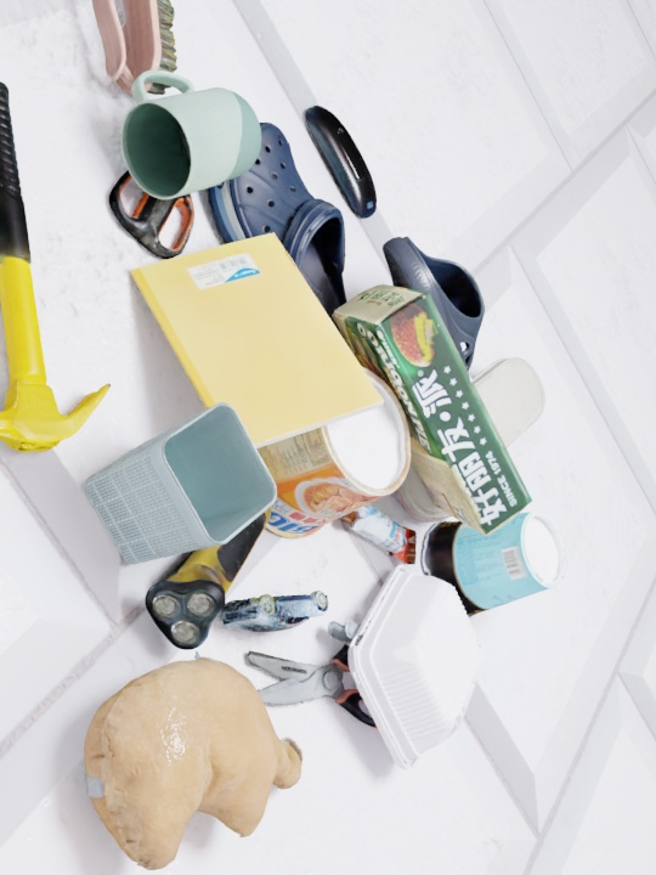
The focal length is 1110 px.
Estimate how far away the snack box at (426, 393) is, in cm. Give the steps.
Opposite edges: (375, 286), (500, 526)
Physical span ~ 25.8 cm
Apparent span = sqrt((500 - 375)**2 + (526 - 286)**2) = 271 px
Distance from the camera = focal length * physical span / apparent span = 1110 * 25.8 / 271 = 105.7 cm
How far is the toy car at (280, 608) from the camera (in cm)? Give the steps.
Opposite edges: (220, 616), (327, 608)
Physical span ~ 9.3 cm
Apparent span = sqrt((327 - 220)**2 + (616 - 608)**2) = 107 px
Distance from the camera = focal length * physical span / apparent span = 1110 * 9.3 / 107 = 96.5 cm
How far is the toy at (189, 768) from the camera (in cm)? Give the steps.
Opposite edges: (101, 822), (264, 703)
Physical span ~ 15.5 cm
Apparent span = sqrt((264 - 101)**2 + (822 - 703)**2) = 202 px
Distance from the camera = focal length * physical span / apparent span = 1110 * 15.5 / 202 = 85.2 cm
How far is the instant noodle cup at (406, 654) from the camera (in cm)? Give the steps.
Opposite edges: (406, 564), (406, 766)
Physical span ~ 18.9 cm
Apparent span = 766 - 564 = 202 px
Distance from the camera = focal length * physical span / apparent span = 1110 * 18.9 / 202 = 103.9 cm
